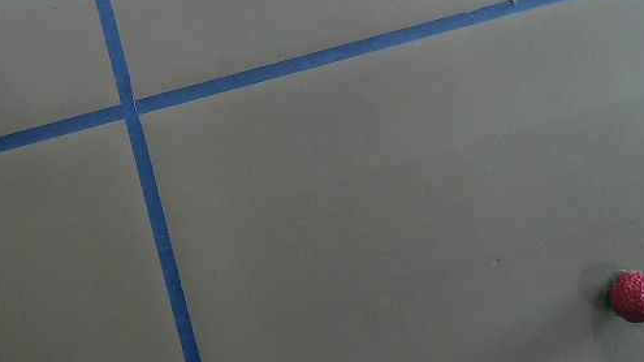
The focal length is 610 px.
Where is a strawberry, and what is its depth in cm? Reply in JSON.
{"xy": [632, 294], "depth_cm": 37.1}
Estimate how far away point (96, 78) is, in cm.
39.9
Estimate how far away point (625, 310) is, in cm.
37.3
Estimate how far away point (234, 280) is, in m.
0.391
